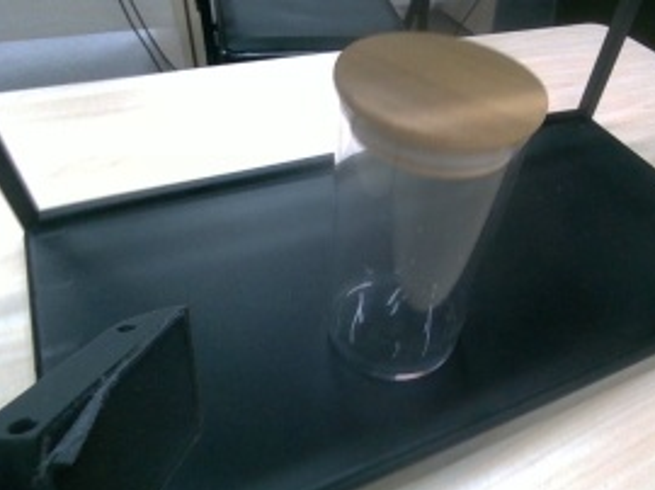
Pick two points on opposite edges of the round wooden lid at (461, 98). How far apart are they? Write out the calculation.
Physical size: about 6.4 cm
Edges: (336, 78), (544, 112)
Size in the image = sqrt((544 - 336)^2 + (112 - 78)^2) = 211 px
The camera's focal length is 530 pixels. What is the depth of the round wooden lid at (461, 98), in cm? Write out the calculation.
Distance from the camera = focal length * physical size / size in the image = 530 * 6.4 / 211 = 16.1 cm
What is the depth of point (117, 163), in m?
0.337
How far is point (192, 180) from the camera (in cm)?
30.7
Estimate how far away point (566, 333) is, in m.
0.270
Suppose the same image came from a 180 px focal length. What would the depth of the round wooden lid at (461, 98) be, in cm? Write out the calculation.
Distance from the camera = focal length * physical size / size in the image = 180 * 6.4 / 211 = 5.5 cm
